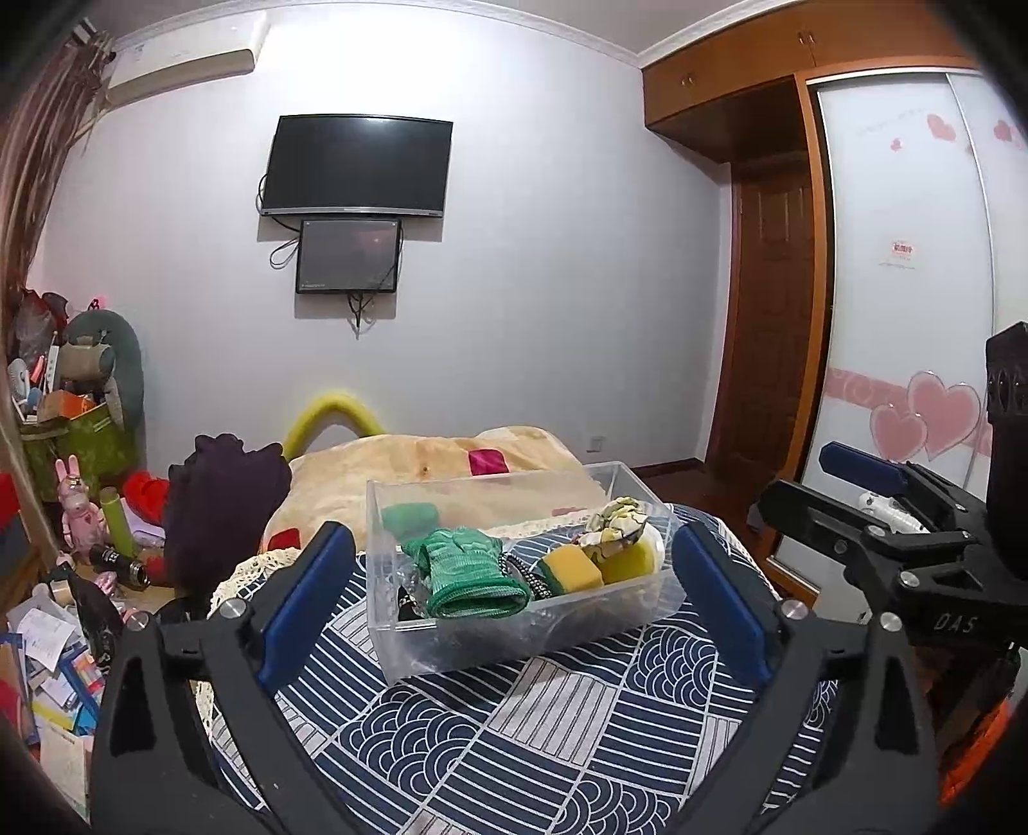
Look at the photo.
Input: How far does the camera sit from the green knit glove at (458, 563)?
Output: About 232mm from the camera.
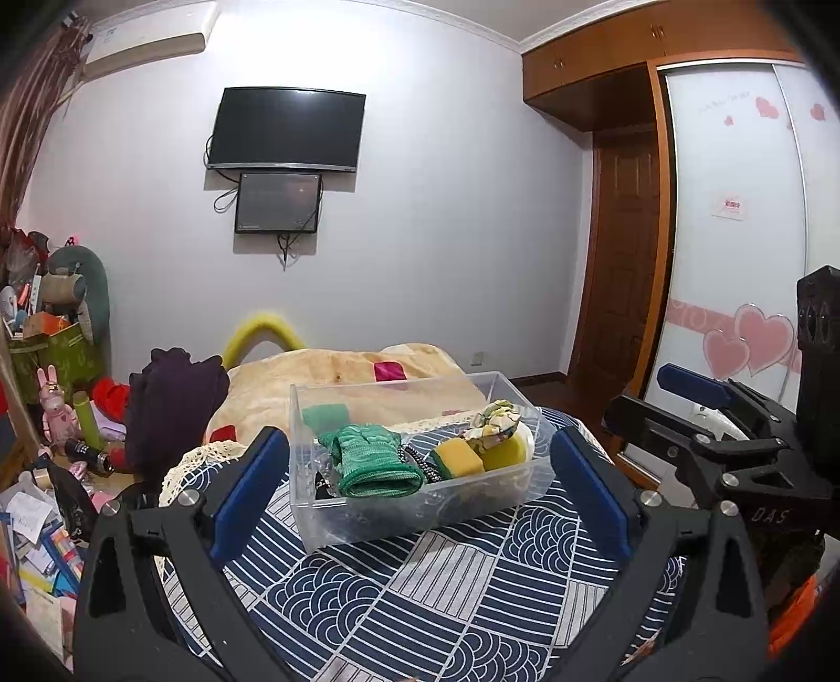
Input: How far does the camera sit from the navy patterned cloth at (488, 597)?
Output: About 199mm from the camera.
